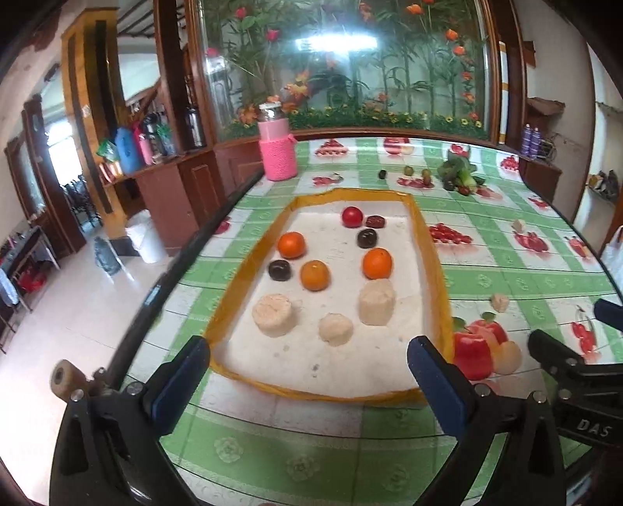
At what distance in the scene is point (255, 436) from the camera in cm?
14.3

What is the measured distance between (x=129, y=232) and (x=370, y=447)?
199.9 centimetres

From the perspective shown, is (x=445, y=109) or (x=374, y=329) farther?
(x=445, y=109)

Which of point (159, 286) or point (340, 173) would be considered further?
point (340, 173)

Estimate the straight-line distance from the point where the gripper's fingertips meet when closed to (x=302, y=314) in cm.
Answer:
9.9

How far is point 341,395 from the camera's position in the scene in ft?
0.53

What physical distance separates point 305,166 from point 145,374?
577mm

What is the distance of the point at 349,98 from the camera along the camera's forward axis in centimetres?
108.5

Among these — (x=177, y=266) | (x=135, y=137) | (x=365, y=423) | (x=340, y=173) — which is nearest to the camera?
(x=365, y=423)

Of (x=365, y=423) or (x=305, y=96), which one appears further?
(x=305, y=96)

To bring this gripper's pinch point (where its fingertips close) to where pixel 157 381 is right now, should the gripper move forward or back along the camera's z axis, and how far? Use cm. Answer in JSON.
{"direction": "back", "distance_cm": 6.5}

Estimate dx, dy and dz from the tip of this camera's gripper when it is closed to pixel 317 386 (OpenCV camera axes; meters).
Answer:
(0.008, 0.057, 0.039)

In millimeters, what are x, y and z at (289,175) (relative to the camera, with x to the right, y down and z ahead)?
(-40, -213, 519)

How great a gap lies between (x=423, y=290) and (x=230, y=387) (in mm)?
207

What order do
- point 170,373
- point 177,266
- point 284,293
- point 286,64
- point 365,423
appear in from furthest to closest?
point 286,64, point 177,266, point 284,293, point 365,423, point 170,373

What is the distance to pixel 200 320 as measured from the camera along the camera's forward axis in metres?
0.23

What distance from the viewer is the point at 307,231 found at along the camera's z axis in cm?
34.1

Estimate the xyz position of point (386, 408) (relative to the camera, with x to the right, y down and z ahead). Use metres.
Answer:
(0.060, 0.105, 0.151)

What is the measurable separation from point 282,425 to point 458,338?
0.561 feet

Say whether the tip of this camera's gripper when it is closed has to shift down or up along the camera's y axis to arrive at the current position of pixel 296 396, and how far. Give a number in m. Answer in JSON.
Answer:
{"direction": "down", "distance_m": 0.046}

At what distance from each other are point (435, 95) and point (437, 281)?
1.45 metres

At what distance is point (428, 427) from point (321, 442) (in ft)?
0.26

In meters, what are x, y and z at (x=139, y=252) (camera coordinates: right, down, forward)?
(-1.352, -0.124, 1.589)

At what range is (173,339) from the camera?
217 millimetres

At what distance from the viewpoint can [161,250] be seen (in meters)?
1.64

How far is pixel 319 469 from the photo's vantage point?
121 millimetres

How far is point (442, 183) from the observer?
45.4 cm
